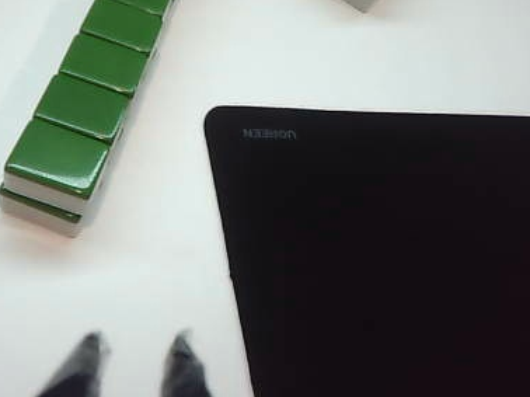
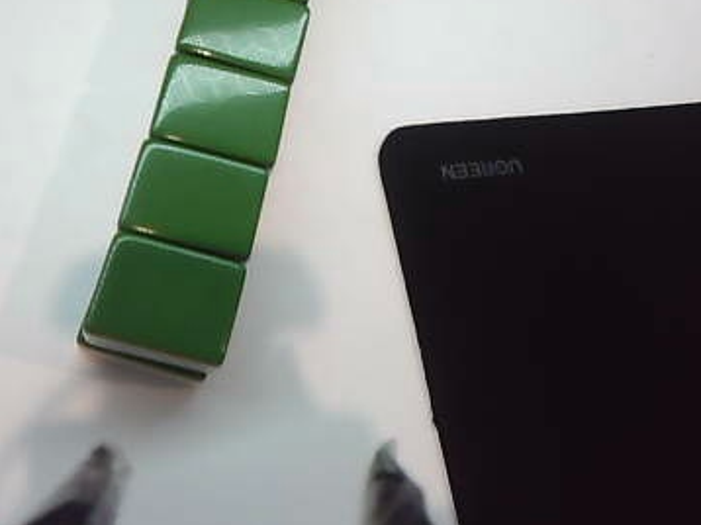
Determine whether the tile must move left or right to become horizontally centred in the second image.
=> right
